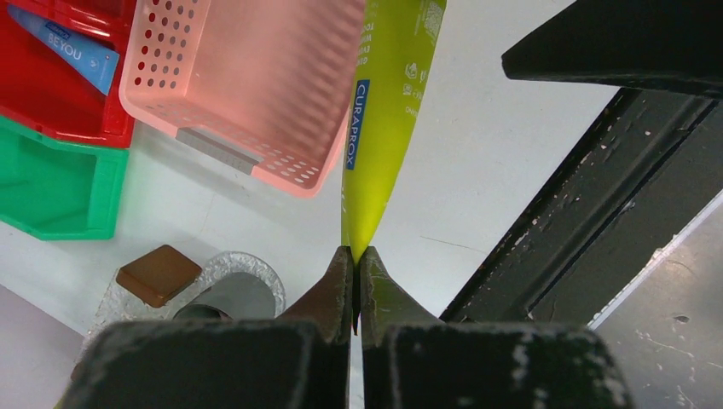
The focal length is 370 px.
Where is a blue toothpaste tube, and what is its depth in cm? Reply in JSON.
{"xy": [91, 59], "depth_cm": 37.3}
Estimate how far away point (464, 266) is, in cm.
41.2
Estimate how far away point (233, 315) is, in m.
0.371
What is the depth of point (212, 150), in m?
0.337
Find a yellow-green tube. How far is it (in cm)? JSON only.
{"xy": [402, 21], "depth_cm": 12.3}
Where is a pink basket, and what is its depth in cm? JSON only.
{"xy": [237, 78], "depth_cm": 39.7}
